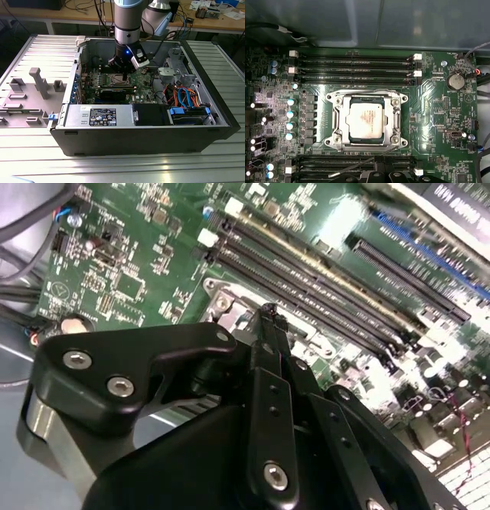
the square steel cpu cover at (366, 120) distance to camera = 8 inches
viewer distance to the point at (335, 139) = 8 inches
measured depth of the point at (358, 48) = 8 inches
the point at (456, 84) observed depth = 8 inches
